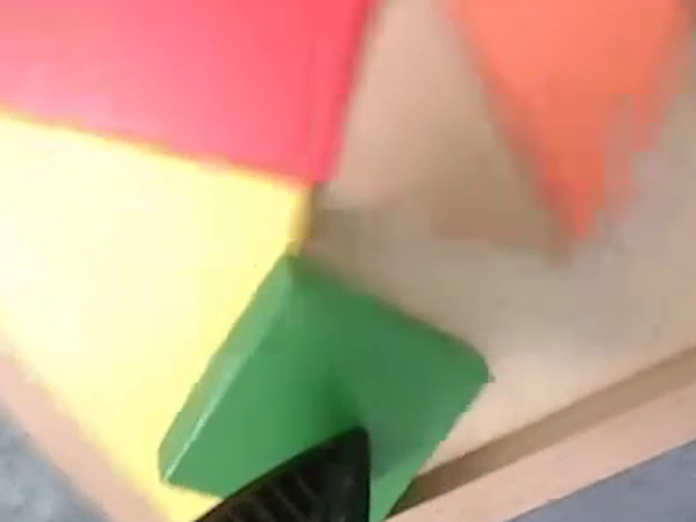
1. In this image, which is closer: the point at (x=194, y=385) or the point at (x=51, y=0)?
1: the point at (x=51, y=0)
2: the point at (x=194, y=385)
1
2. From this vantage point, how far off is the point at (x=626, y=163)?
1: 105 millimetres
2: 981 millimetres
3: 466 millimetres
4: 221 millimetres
1
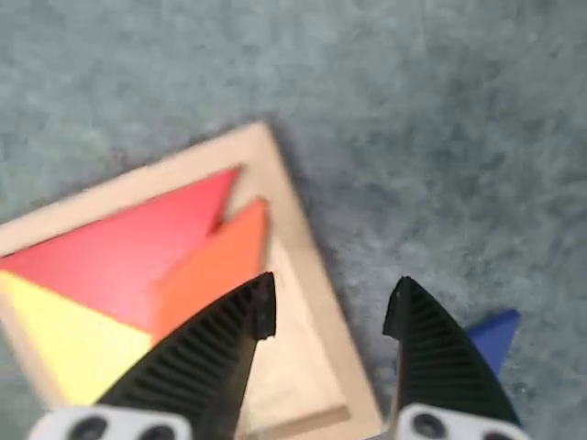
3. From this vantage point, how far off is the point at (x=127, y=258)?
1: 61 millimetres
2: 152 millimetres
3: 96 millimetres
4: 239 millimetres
2
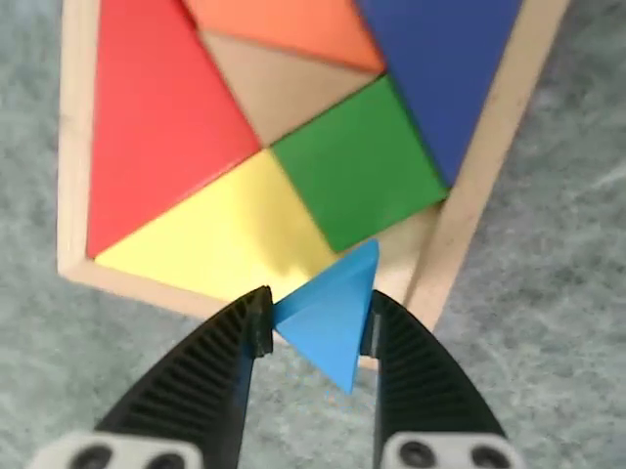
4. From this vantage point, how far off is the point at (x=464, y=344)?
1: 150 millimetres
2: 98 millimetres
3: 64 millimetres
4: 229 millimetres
1
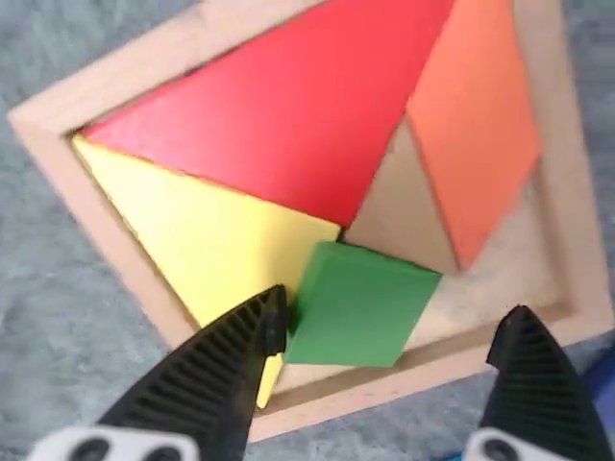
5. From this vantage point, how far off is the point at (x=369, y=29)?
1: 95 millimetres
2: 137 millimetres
1
